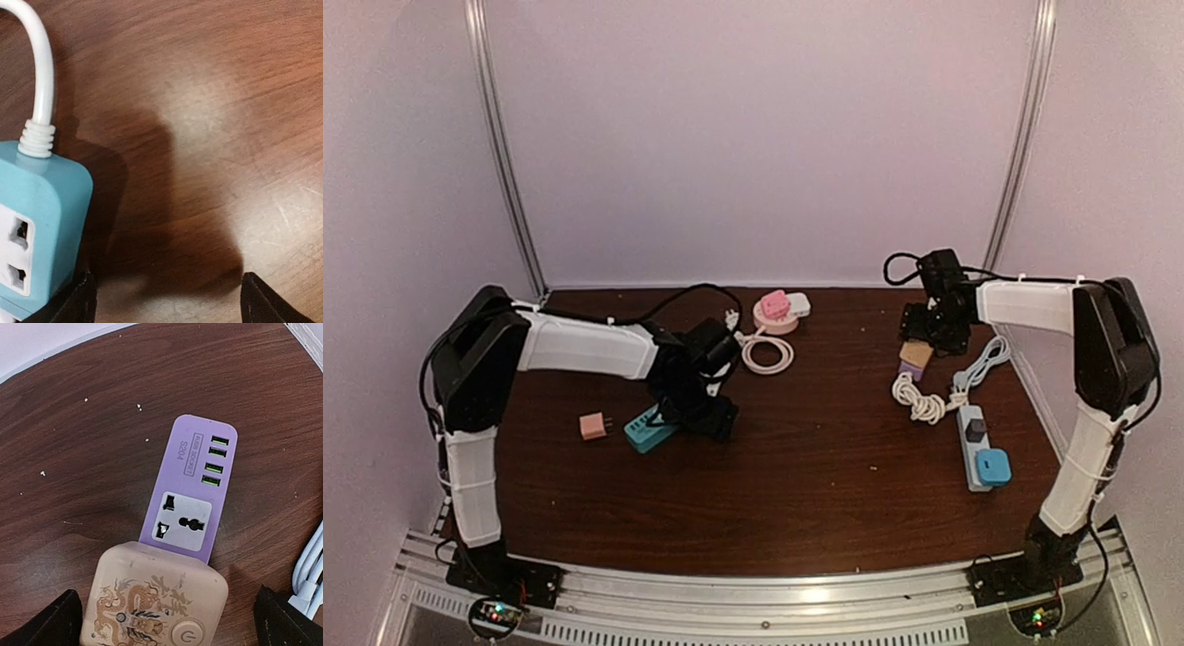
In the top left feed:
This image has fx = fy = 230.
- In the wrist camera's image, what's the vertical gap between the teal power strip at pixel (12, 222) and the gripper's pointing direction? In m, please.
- 0.049 m up
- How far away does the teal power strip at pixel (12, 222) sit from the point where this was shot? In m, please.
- 0.055 m
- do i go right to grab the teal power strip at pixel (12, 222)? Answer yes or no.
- No
